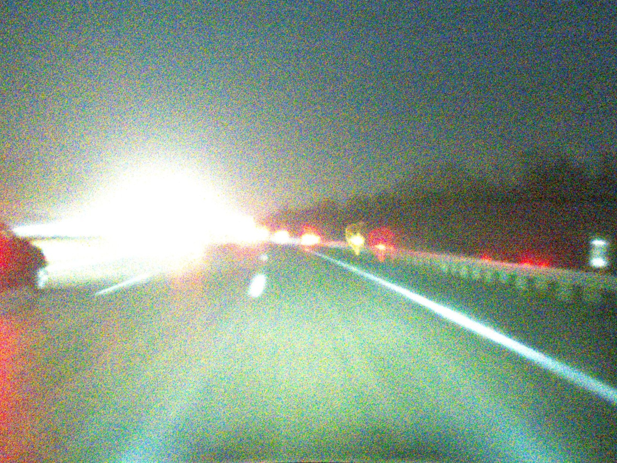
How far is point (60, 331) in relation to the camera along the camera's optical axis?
9.37m

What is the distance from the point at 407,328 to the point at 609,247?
47559 mm

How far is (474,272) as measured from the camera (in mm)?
22247

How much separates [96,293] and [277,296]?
4321mm

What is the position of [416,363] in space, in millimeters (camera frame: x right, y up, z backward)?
(1265, -1474, -7292)

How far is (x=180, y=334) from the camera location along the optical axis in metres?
9.11

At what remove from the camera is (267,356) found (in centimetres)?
767

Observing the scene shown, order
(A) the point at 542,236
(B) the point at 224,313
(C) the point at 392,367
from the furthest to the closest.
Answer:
1. (A) the point at 542,236
2. (B) the point at 224,313
3. (C) the point at 392,367

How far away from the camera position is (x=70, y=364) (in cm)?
715

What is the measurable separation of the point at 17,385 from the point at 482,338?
20.9ft

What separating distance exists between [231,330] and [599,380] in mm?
5213

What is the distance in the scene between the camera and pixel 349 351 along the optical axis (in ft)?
26.2

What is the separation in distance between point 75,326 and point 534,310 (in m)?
8.49

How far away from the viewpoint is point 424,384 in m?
6.32

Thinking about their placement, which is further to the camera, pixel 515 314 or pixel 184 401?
pixel 515 314

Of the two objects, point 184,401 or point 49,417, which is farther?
point 184,401

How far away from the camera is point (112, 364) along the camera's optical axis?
23.4 ft

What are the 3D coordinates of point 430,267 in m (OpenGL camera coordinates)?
(5.16, -1.46, -26.34)

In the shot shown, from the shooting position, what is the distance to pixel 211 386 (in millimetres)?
6237

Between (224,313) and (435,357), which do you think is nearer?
(435,357)

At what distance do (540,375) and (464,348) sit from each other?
149 centimetres

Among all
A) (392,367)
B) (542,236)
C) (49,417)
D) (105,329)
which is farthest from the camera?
(542,236)

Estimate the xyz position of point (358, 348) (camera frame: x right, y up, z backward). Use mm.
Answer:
(659, -1470, -8228)
